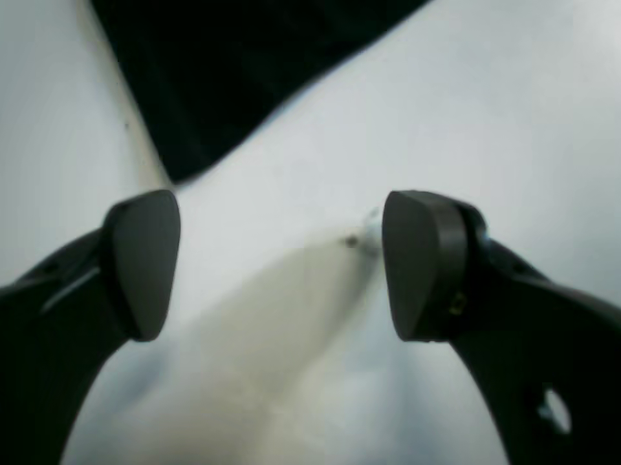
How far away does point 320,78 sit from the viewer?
139 millimetres

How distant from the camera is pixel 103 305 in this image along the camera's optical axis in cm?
7.4

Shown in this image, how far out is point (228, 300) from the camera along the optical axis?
0.473 feet

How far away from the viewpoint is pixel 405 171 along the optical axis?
127 millimetres

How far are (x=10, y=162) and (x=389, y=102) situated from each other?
0.214m

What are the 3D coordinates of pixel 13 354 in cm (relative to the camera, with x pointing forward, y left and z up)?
(5.4, 4.9, -2.0)

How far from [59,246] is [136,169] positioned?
64mm

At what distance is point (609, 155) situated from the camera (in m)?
0.110

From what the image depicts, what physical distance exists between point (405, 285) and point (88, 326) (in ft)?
0.234

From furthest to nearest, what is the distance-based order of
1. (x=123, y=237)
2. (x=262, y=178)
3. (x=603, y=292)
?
(x=262, y=178), (x=603, y=292), (x=123, y=237)

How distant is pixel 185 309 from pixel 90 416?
7.9cm

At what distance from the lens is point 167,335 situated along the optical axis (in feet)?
0.501

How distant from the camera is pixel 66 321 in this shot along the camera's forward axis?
0.065 m

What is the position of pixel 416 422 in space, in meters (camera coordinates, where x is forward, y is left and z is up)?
(0.119, -0.035, -0.064)

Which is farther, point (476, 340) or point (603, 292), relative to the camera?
point (603, 292)

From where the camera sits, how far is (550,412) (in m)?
0.063

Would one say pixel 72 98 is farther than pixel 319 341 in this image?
Yes

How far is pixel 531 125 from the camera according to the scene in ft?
0.384

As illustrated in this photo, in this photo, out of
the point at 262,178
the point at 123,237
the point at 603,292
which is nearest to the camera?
the point at 123,237

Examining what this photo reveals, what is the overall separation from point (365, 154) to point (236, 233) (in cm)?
6.0

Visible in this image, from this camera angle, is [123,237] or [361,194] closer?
[123,237]

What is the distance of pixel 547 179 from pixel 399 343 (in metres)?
0.071

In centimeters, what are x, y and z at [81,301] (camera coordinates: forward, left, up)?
(6.7, 4.6, -1.4)
